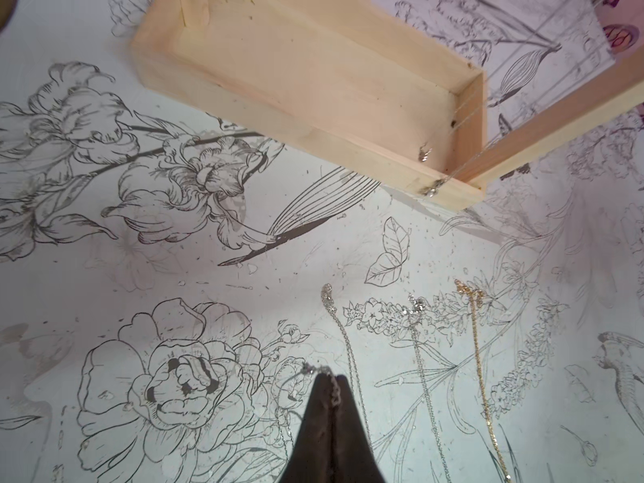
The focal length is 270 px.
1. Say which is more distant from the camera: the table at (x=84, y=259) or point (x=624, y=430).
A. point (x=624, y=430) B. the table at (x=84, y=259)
A. point (x=624, y=430)
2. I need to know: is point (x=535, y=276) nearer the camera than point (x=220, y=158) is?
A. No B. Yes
A. No
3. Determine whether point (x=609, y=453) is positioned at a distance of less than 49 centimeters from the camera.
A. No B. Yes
B. Yes
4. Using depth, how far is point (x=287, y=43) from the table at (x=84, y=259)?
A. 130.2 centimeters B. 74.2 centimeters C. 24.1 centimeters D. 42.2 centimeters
C. 24.1 centimeters
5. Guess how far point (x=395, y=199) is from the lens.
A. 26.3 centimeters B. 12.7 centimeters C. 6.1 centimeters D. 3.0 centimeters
A. 26.3 centimeters
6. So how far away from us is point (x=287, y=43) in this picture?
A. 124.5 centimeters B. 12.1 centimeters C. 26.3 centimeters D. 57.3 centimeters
C. 26.3 centimeters
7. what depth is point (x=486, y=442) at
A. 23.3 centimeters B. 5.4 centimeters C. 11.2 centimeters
A. 23.3 centimeters
